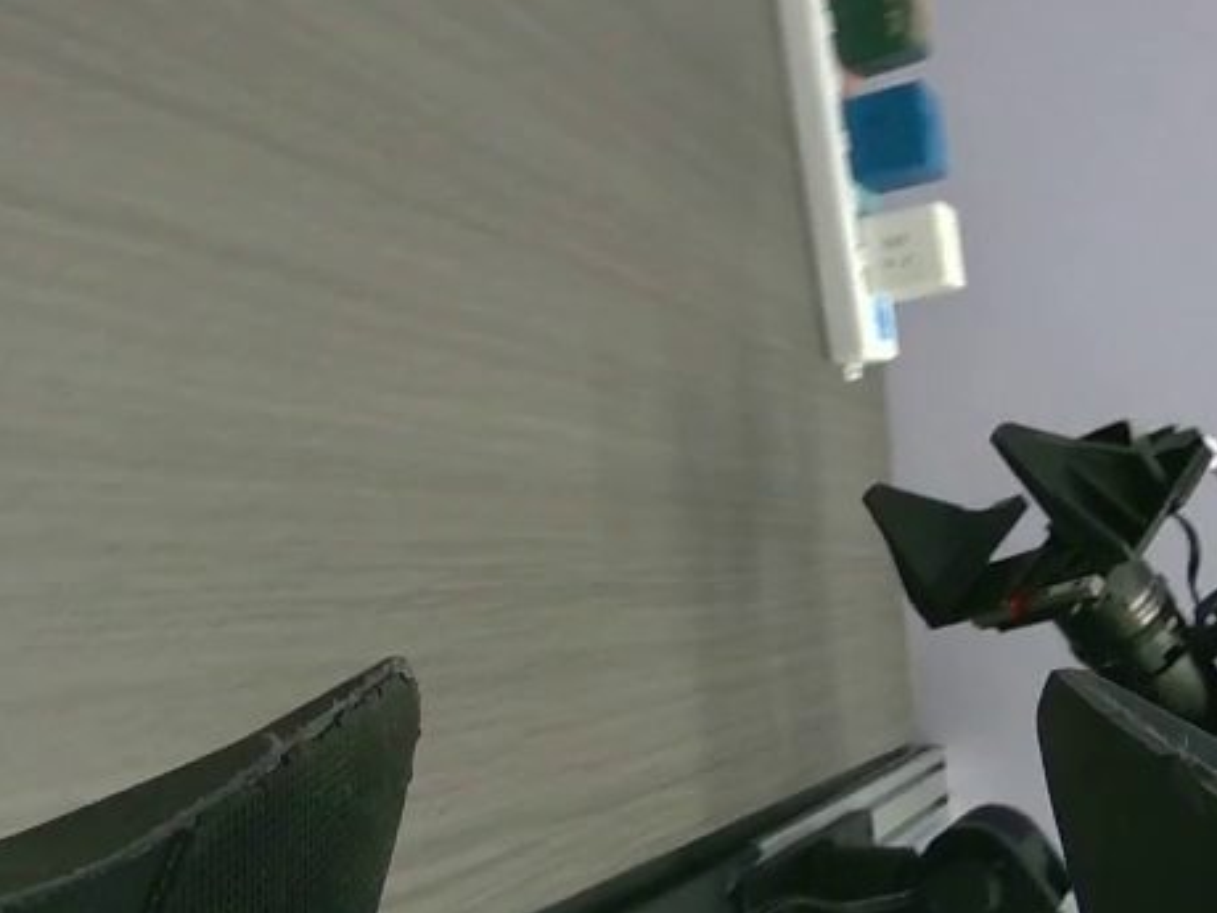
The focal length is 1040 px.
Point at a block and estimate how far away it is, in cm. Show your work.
Position in the image: (895, 128)
Endpoints: (885, 89), (904, 185)
Apparent size = √((904 - 885)² + (185 - 89)²) = 98 px
True size ≈ 6.8 cm
Depth = focal length × true size / apparent size = 1040 × 6.8 / 98 = 72.2 cm
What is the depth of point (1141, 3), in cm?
83.9
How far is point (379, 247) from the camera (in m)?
0.37
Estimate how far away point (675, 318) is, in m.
0.56
